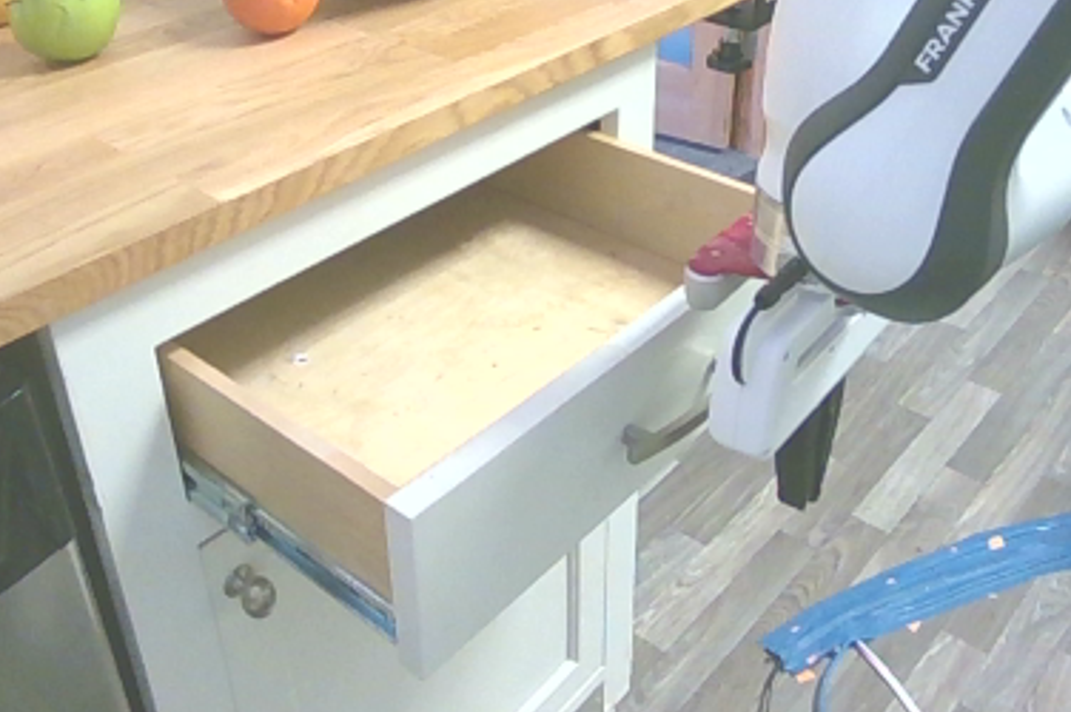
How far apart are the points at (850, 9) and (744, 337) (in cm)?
16.6
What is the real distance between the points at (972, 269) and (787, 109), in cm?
15.2
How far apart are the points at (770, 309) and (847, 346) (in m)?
0.093
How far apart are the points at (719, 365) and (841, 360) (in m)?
0.101
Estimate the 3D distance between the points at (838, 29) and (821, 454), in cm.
28.5
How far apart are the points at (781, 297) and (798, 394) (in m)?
0.057
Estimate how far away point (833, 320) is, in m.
0.615
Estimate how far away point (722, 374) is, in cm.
57.5
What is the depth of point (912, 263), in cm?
43.6
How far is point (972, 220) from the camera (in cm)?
42.2
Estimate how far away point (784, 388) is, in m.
0.576
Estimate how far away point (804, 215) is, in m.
0.468
